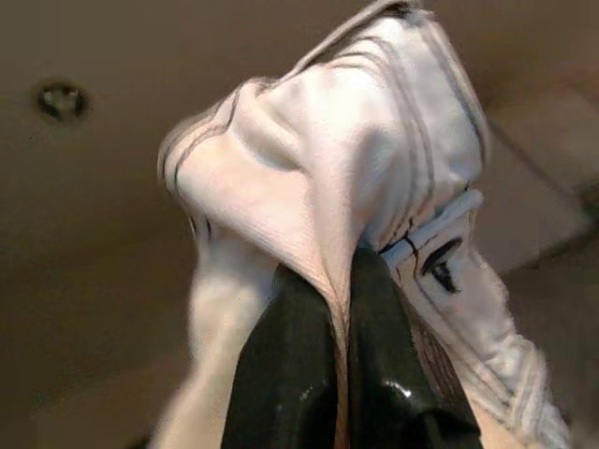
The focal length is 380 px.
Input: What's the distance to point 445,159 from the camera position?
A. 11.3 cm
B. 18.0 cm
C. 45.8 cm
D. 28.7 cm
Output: A
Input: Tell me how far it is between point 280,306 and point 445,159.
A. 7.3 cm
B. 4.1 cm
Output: A
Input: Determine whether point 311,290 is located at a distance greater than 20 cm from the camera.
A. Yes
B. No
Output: B
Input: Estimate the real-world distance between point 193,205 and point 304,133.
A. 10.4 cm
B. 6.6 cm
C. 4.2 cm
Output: C
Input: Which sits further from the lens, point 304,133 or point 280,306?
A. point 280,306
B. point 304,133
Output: B
